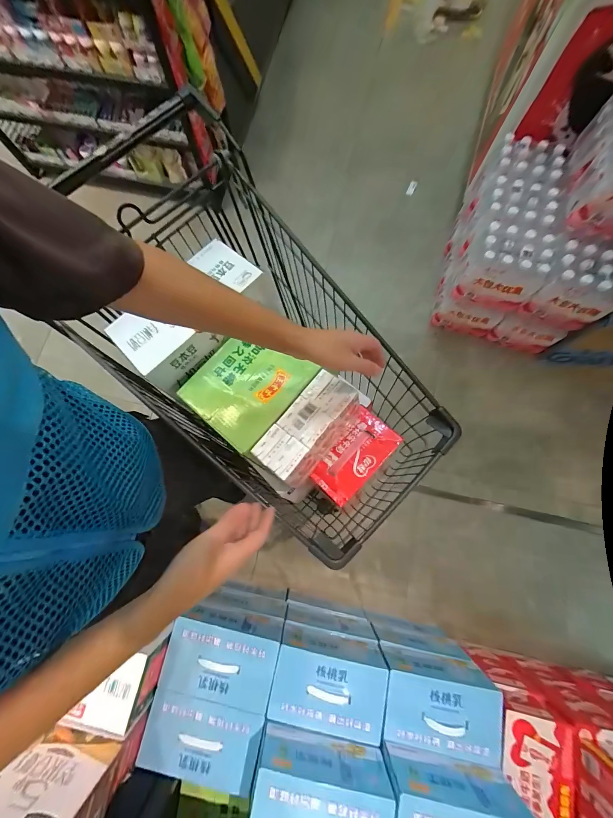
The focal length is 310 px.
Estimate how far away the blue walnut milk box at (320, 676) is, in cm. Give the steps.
Opposite edges: (274, 672), (386, 696)
Physical size ≈ 31.2 cm
Size in the image = √((386 - 274)² + (696 - 672)²) = 115 px
Depth = focal length · physical size / size in the image = 310 · 31.2 / 115 = 84.1 cm
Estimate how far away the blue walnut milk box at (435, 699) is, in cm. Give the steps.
Opposite edges: (460, 649), (461, 761)
Physical size ≈ 29.8 cm
Size in the image = √((461 - 460)² + (761 - 649)²) = 112 px
Depth = focal length · physical size / size in the image = 310 · 29.8 / 112 = 82.5 cm
